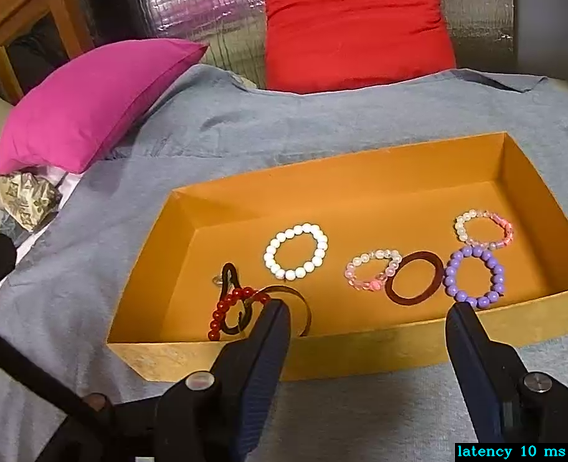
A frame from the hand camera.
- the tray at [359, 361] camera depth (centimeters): 24.8
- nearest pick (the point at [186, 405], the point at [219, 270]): point at [186, 405]
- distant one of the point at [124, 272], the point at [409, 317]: point at [124, 272]
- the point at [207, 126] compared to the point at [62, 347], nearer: point at [62, 347]
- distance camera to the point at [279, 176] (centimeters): 39.1
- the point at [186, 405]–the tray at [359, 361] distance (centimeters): 19.4
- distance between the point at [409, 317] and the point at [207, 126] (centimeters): 46.9
